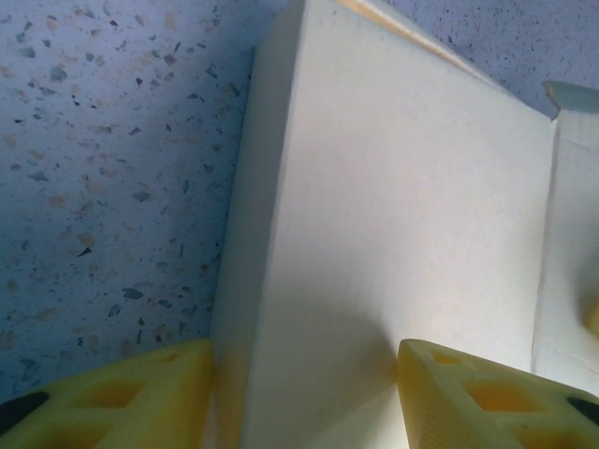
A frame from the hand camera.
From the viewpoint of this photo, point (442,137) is 4.0 inches away.
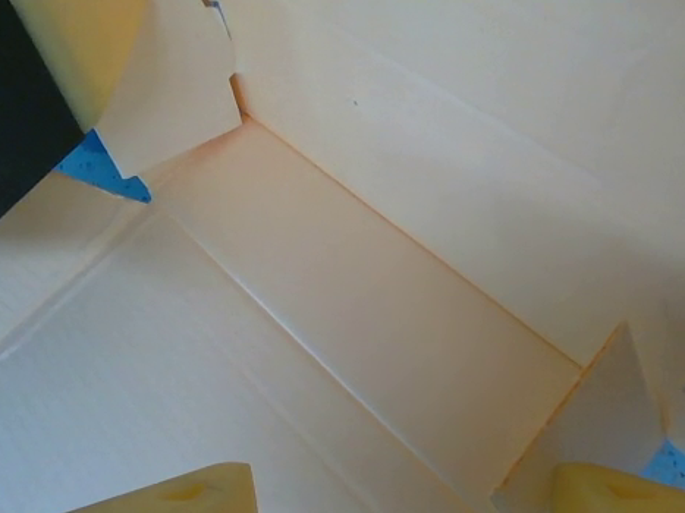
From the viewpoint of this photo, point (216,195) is 6.5 inches away.
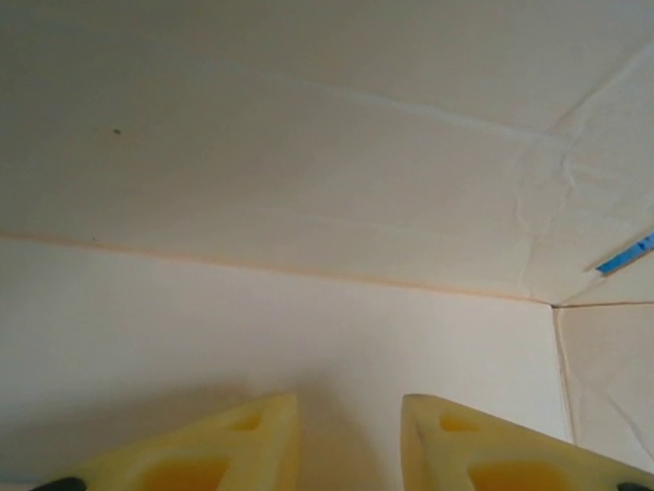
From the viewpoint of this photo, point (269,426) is 3.1 inches away.
